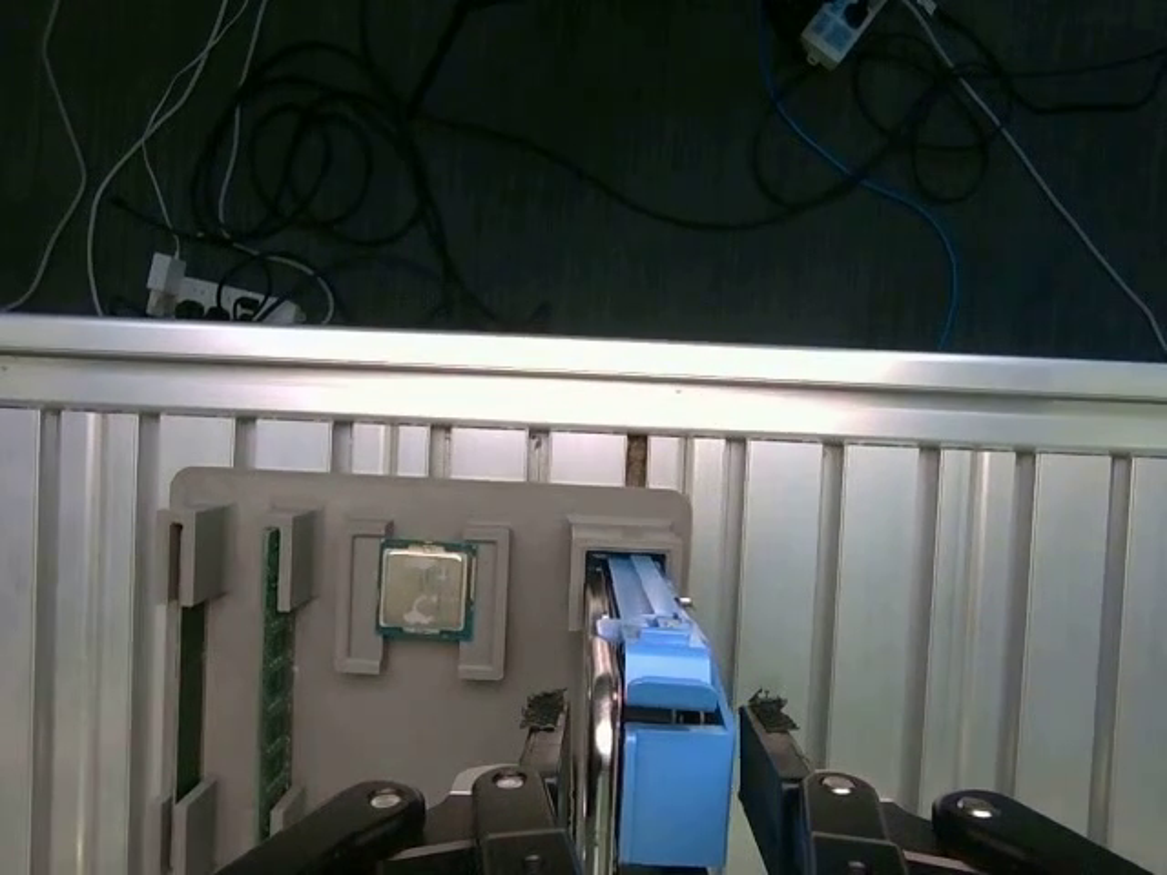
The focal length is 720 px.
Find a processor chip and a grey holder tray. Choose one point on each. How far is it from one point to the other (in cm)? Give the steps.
Processor chip: at (425, 591), depth ≈ 27.2 cm
Grey holder tray: at (422, 730), depth ≈ 28.5 cm
Offset across the image ≈ 5.8 cm
Depth offset = 28.5 − 27.2 = 1.3 cm
Total distance = √(offset across the image² + depth offset²) = √(5.8² + 1.3²) = 5.9 cm
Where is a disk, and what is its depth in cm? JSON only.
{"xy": [662, 629], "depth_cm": 15.1}
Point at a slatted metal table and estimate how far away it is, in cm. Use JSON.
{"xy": [876, 602], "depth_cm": 29.4}
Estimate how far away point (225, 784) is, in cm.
28.3
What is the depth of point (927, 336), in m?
1.123
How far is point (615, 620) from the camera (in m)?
0.169
